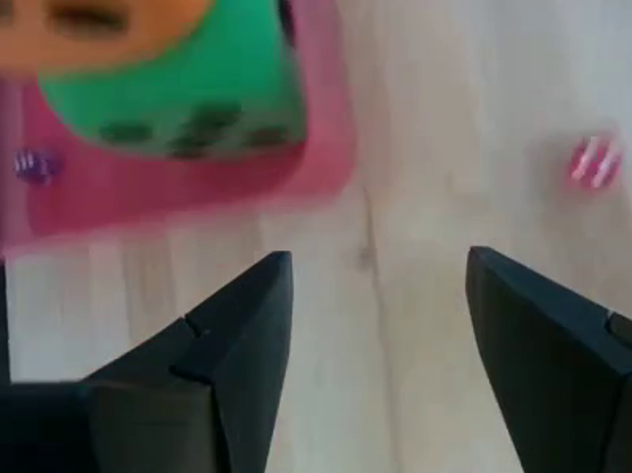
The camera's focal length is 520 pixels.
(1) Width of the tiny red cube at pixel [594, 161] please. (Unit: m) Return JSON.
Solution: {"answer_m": 0.016}
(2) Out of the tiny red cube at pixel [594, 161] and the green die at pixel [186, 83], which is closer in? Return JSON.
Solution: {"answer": "green die"}
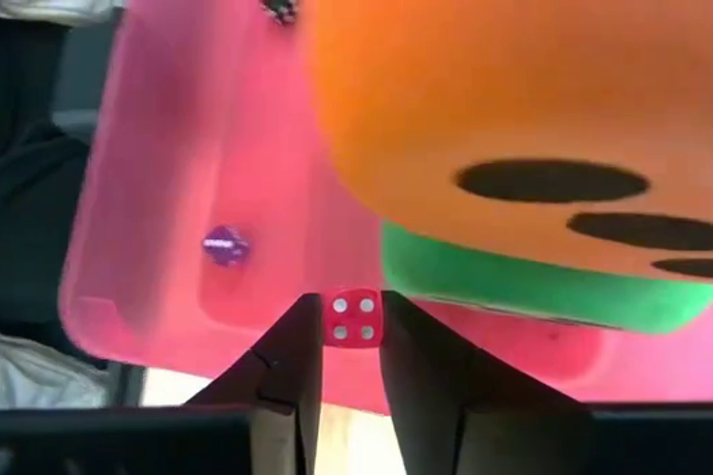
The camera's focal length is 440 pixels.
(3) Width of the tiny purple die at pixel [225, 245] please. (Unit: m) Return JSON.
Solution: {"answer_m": 0.016}
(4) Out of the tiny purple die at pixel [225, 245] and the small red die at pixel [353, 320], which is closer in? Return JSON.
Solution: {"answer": "small red die"}
